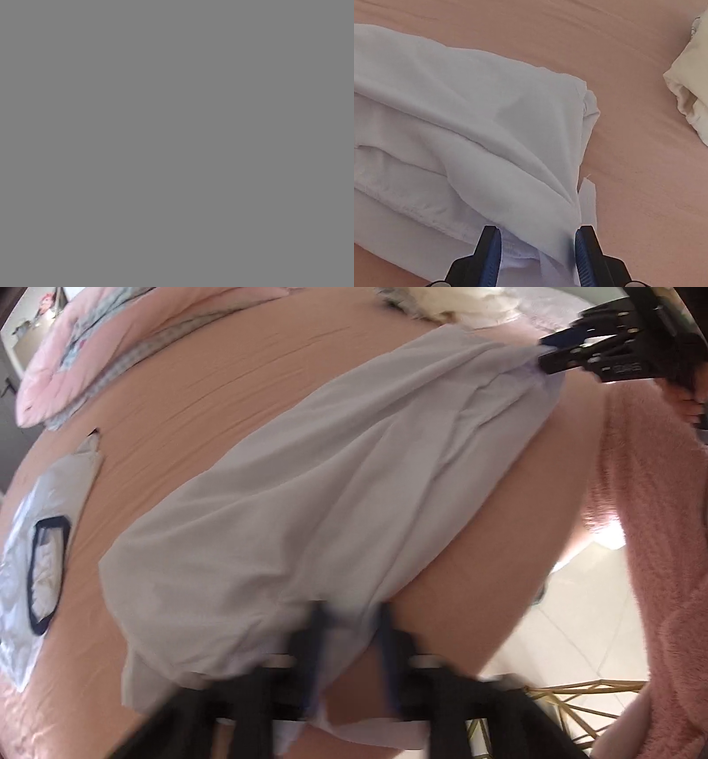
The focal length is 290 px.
The distance from the camera to the pale grey garment @ (390, 113) comes out to 0.158 metres.
From the viewpoint of this photo, point (404, 76) is 0.167 metres away.
Point (440, 90) has a depth from the camera of 0.161 metres.
Relative to the camera, point (463, 90) sits at a depth of 0.169 metres.
Looking at point (536, 216) and point (496, 135), the camera sits closer to point (536, 216).
